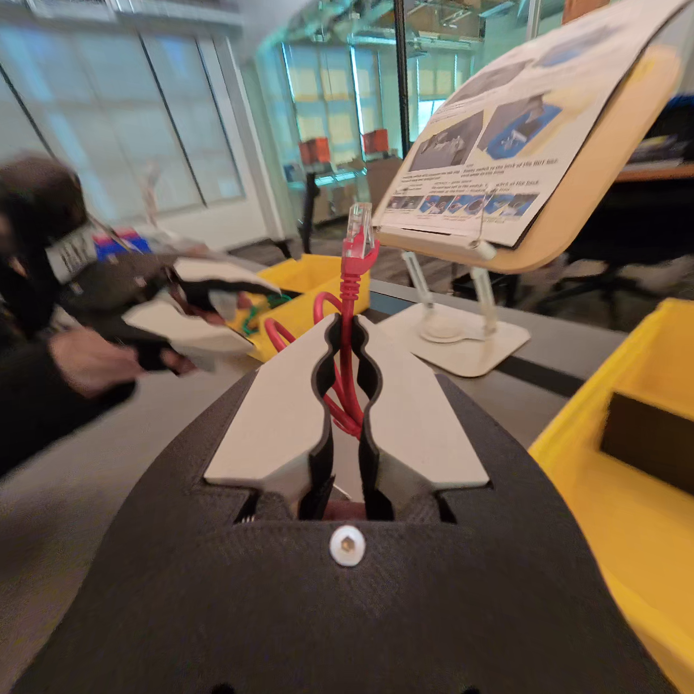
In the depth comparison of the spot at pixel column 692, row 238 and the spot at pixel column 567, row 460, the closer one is the spot at pixel column 567, row 460.
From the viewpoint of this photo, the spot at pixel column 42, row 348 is 25.7 centimeters away.
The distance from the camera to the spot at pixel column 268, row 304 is 55.1 centimeters.
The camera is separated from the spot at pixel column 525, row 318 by 51.3 centimeters.
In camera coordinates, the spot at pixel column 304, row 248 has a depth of 159.3 centimeters.
